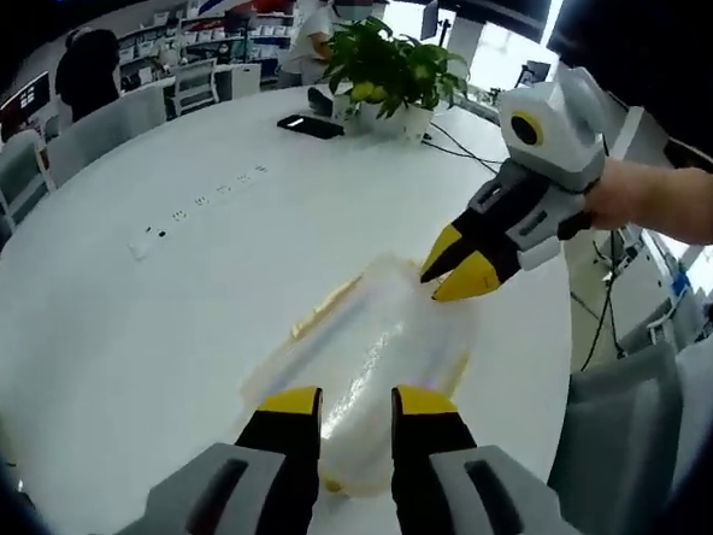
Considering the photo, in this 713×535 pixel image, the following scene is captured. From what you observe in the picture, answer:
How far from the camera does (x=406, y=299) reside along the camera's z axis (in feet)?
0.930

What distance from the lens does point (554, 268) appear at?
392 millimetres

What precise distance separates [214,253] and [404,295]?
9.09 inches

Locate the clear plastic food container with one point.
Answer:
(372, 358)

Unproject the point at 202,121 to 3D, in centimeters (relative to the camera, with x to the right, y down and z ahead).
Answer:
(-46.2, -44.2, 57.0)

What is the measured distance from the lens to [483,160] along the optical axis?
67.3cm

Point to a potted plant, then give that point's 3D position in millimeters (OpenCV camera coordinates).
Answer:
(387, 75), at (69, -438, 457)

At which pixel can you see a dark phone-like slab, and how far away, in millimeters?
(310, 125), 563 millimeters

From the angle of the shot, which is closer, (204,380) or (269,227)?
(204,380)

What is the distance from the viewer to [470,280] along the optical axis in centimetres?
15.7

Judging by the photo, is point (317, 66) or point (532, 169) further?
point (317, 66)

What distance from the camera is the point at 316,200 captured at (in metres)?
0.372

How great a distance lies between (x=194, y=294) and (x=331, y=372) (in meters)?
0.168

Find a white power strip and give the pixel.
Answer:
[198,203]

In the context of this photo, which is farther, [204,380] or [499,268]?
[204,380]

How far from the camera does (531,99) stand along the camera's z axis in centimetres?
10.6

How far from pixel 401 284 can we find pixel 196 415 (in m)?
0.257

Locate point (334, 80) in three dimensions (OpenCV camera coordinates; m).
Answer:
(-0.060, -0.504, 0.549)

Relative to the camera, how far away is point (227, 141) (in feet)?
1.568

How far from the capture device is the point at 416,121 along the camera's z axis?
0.547m

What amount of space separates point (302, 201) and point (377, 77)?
14.48 inches

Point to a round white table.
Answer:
[121,334]
